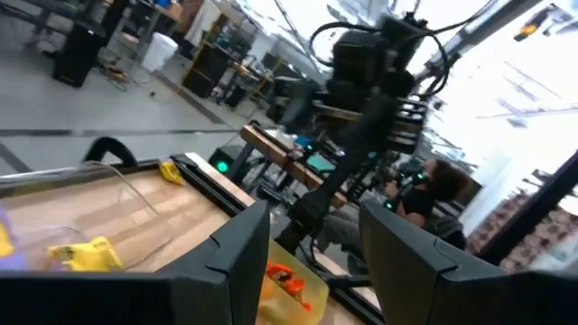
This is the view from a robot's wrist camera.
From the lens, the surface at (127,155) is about 618 mm away.
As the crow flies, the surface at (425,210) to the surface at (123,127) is 2727 mm.
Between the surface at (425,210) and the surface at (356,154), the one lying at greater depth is the surface at (425,210).
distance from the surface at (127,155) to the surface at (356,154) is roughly 505 mm
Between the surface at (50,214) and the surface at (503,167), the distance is 5142 mm.
